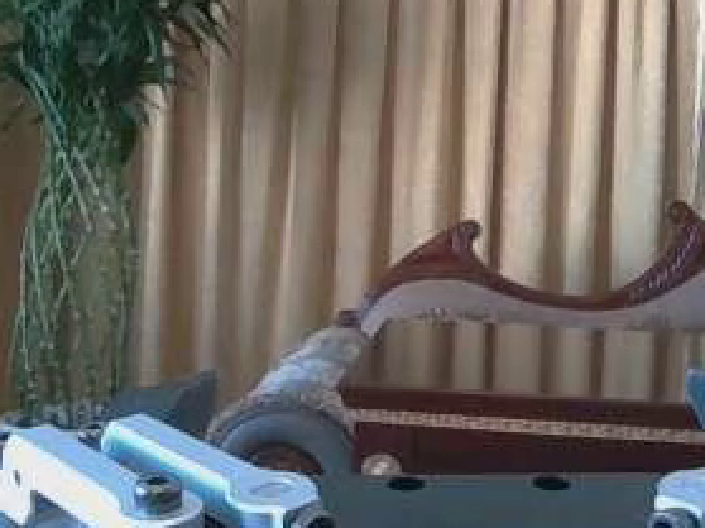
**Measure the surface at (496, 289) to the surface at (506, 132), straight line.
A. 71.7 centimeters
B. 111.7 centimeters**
A

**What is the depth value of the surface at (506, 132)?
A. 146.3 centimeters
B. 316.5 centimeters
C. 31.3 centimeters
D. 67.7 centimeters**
B

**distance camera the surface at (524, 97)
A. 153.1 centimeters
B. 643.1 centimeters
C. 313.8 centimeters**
C

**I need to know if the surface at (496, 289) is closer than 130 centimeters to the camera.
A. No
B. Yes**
A

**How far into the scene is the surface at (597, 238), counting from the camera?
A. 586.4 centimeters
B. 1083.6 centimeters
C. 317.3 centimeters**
C

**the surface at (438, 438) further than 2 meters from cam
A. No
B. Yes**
A

